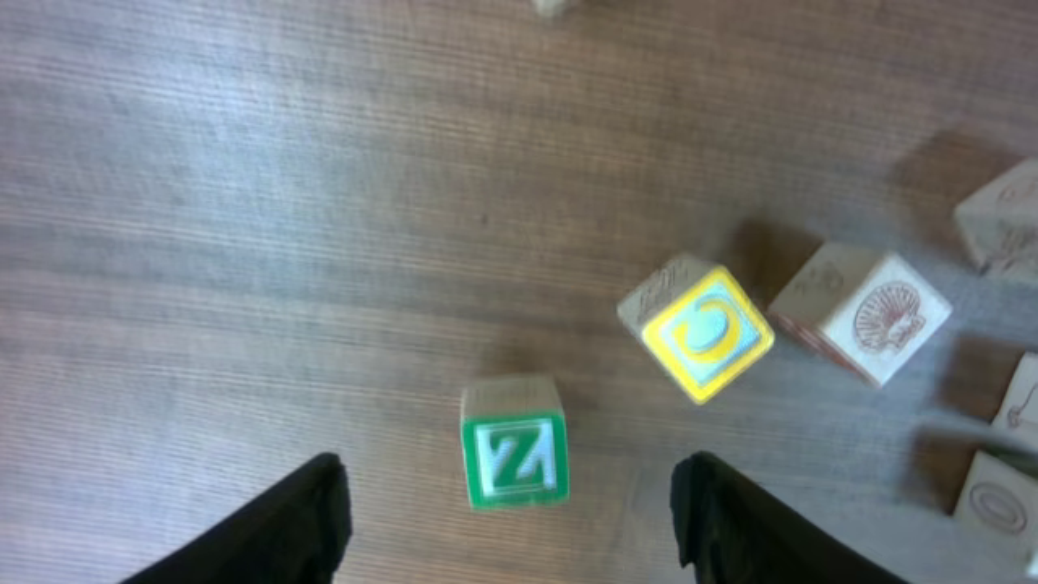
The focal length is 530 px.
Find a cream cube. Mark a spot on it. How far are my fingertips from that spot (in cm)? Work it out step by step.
Where the fingertips would meet: pixel (515, 480), depth ≈ 9.5 cm
Cream cube: pixel (996, 216), depth ≈ 16.3 cm
Forward = object depth − fingertip depth = 16.3 − 9.5 = 6.8 cm
Right of the fingertips ≈ 15.0 cm
Down from the fingertips ≈ -5.8 cm
Straight-line distance = √(forward² + right² + down²) = √(6.8² + 15.0² + (-5.8)²) = 17.5 cm
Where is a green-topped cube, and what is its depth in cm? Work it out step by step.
Pixel: (513, 420)
Edge pixels: (509, 377), (519, 505)
Apparent span = √((519 − 509)² + (505 − 377)²) = 128 px
Physical span ≈ 4.0 cm
Depth = focal length × physical span / apparent span = 530 × 4.0 / 128 = 16.6 cm
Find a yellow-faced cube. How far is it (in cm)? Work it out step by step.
Pixel: (698, 323)
Edge pixels: (655, 272), (739, 373)
Apparent span = √((739 − 655)² + (373 − 272)²) = 131 px
Physical span ≈ 4.0 cm
Depth = focal length × physical span / apparent span = 530 × 4.0 / 131 = 16.2 cm
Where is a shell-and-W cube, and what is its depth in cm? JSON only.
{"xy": [860, 307], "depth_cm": 15.1}
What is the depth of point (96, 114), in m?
0.158
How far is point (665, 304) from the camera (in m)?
0.151
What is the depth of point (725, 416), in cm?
18.9
